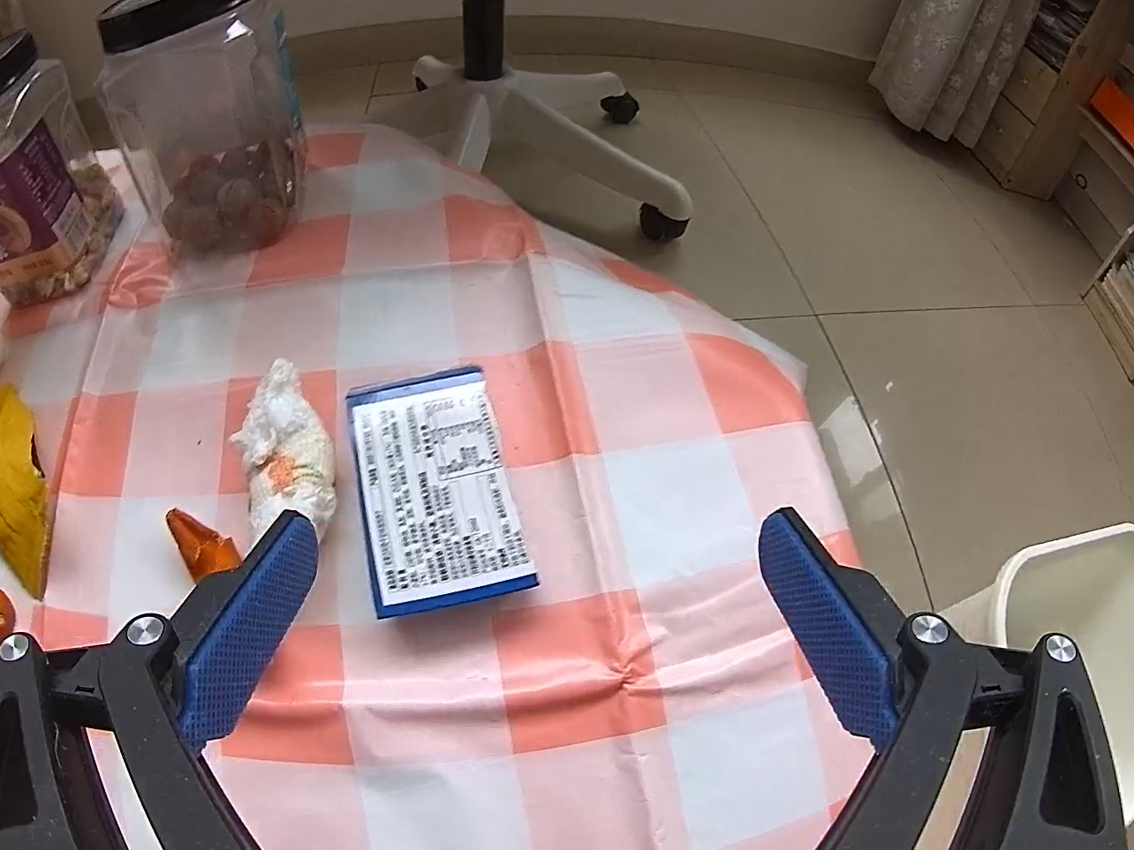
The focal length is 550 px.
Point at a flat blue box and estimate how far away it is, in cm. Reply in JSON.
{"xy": [445, 487], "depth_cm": 19.1}
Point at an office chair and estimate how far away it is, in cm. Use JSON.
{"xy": [489, 55], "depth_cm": 57.9}
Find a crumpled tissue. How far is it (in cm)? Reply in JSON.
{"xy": [291, 452], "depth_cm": 18.6}
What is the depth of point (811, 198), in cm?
79.0
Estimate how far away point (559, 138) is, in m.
0.62
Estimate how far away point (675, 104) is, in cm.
92.7
